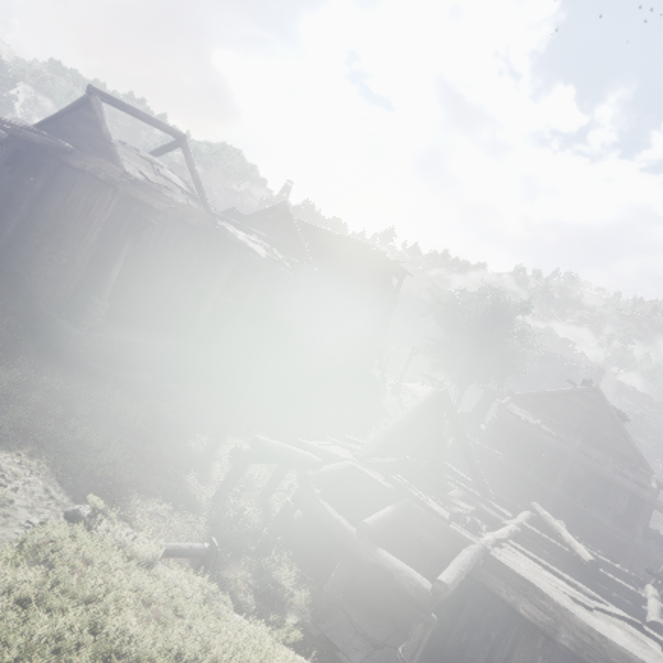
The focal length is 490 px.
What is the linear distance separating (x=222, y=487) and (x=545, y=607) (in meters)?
9.32

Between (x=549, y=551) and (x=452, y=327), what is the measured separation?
83.7ft

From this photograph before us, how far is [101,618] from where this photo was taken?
5.81 meters

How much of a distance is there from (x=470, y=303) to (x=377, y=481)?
97.7ft

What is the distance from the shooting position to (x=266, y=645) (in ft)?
22.5

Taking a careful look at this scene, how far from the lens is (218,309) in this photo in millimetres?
26079

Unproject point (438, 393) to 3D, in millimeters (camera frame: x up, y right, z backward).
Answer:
(-2366, 4360, -19834)

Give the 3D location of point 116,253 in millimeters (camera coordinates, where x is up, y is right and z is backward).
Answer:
(3036, -8024, -18454)

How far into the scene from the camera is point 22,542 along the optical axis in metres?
7.12

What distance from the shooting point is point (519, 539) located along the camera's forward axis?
18.9m

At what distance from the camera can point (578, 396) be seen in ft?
99.0

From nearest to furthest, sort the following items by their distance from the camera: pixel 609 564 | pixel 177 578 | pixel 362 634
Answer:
pixel 177 578 < pixel 362 634 < pixel 609 564

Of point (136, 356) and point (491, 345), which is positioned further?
point (491, 345)

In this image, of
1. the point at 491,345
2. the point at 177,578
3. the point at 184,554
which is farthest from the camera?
the point at 491,345

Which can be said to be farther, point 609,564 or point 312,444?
point 609,564

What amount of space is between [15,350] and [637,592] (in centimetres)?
2240

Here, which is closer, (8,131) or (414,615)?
(414,615)

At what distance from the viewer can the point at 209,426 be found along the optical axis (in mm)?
20144

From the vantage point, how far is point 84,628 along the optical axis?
18.6 ft

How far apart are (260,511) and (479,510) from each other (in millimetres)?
7842

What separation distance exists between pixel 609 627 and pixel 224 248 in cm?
2066

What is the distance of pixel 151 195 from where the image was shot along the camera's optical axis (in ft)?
66.7

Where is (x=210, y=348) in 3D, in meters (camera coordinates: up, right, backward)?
(-0.69, -5.71, -23.88)
